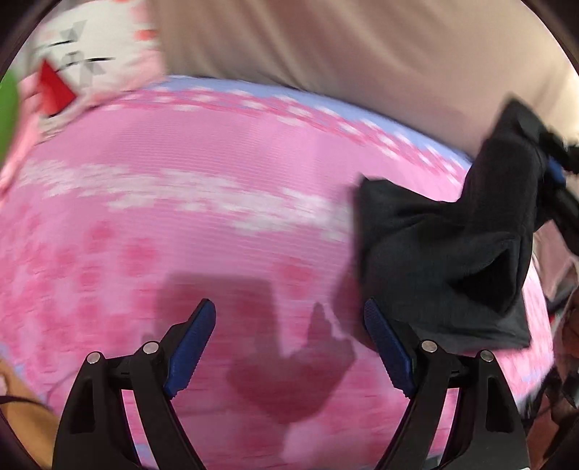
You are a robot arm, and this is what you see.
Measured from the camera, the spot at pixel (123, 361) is 61 millimetres away.
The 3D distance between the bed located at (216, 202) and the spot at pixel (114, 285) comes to 128 millimetres.
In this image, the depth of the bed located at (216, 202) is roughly 214 millimetres.
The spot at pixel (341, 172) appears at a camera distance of 292 millimetres.
